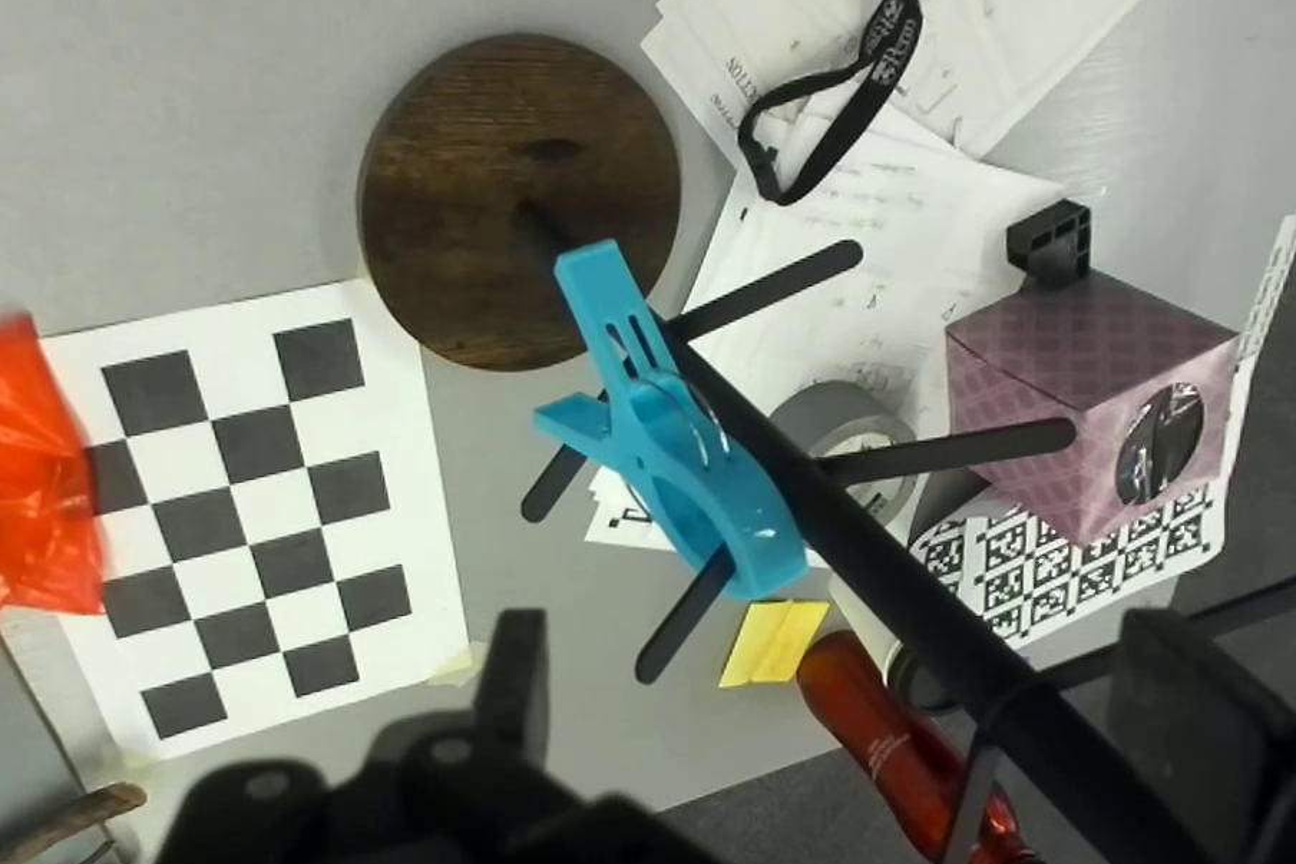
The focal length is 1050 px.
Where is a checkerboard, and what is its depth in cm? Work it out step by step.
Location: (247, 401)
Edge pixels: (105, 547), (441, 486)
Span in the image = √((441 − 105)² + (547 − 486)²) = 341 px
Actual span ≈ 17.8 cm
Distance = focal length × actual span ÷ span in the image = 1050 × 17.8 ÷ 341 = 54.8 cm
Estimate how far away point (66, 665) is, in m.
0.576
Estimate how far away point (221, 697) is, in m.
0.627
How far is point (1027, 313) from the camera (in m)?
0.676
